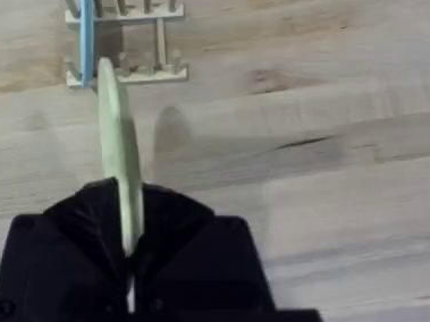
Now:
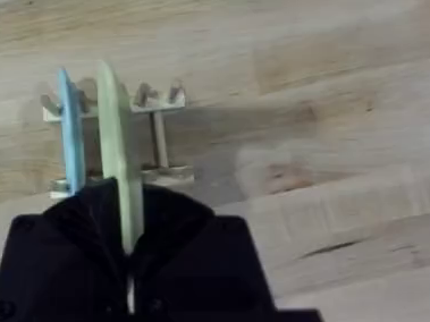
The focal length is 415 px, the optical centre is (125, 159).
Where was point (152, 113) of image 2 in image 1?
[155, 20]
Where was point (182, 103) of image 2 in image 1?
[181, 12]
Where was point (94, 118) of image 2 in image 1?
[106, 22]
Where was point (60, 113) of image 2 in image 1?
[79, 17]
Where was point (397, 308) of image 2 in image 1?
[357, 197]
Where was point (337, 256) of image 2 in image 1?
[307, 150]
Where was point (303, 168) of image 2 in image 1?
[282, 74]
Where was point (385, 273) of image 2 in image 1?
[348, 167]
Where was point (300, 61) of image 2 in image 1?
out of view
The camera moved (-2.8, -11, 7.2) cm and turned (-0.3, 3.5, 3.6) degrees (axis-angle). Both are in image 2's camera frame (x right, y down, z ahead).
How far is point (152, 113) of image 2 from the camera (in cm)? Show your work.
Same point in image 1: (155, 20)
Lens distortion: small
With the camera's turn undone = (155, 20) rotated by (0.3, -3.5, -3.6) degrees = (121, 17)
Shift in y = 17 - 113 = -96 px
Pixels from centre = 17 - 159 = -142 px
Depth = (focal length · move down - pixels from centre · move ahead) / shift = (415 · (-11) - (-142) · 7.2) / (-96) = (-4565 - (-1022.4)) / (-96) = -3542.6 / (-96) = 36.9 cm
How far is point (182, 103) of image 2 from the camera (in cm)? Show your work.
Same point in image 1: (181, 12)
Lens distortion: small
With the camera's turn undone = (181, 12) rotated by (0.3, -3.5, -3.6) degrees = (146, 8)
Shift in y = 8 - 103 = -95 px
Pixels from centre = 8 - 159 = -151 px
Depth = (focal length · move down - pixels from centre · move ahead) / shift = (415 · (-11) - (-151) · 7.2) / (-95) = (-4565 - (-1087.2)) / (-95) = -3477.8 / (-95) = 36.6 cm
